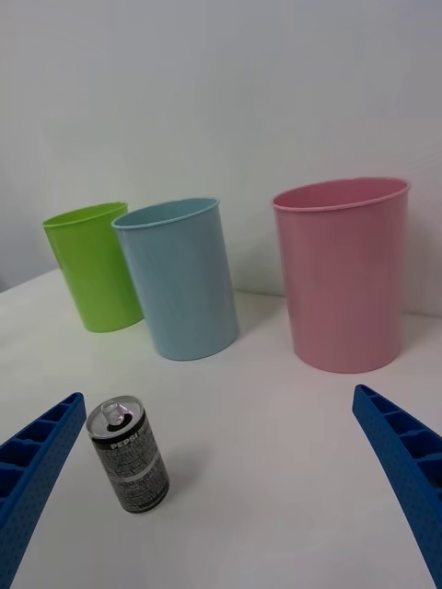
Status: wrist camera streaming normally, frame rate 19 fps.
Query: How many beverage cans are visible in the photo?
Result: One beverage can
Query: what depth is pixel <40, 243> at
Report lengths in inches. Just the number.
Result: 47.3
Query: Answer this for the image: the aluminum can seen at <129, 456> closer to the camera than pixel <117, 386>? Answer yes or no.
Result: yes
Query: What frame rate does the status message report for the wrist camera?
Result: The status message reports a frame rate of 19 fps.
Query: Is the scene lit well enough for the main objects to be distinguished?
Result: Yes, the lighting is sufficient for the main objects to be distinguished clearly.
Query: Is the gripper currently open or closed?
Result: The gripper is open, with its blue fingers spread apart.
